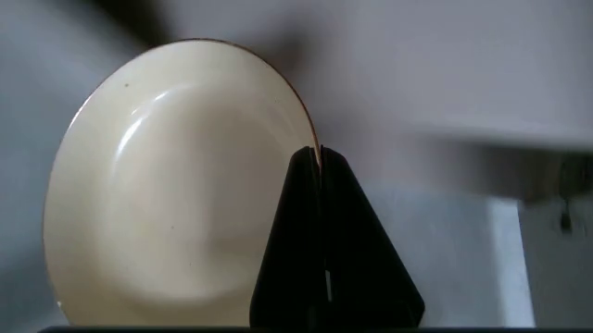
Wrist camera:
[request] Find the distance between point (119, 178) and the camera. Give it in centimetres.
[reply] around 17.9 cm
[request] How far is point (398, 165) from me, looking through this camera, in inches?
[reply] around 21.6 in
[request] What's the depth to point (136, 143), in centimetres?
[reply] around 18.0 cm
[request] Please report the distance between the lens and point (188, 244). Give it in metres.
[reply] around 0.167 m
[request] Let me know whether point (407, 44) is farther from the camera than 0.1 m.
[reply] yes
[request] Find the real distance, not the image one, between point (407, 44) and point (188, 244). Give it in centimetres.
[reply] around 22.9 cm
